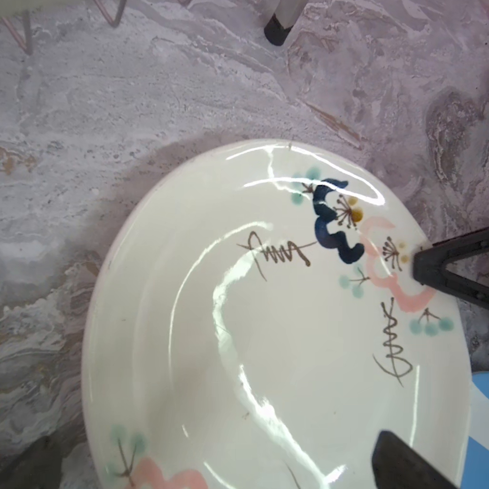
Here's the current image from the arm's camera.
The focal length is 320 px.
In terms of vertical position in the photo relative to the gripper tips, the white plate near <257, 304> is further up.
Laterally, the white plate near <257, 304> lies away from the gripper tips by 2 centimetres right.
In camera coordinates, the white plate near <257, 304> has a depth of 16 centimetres.
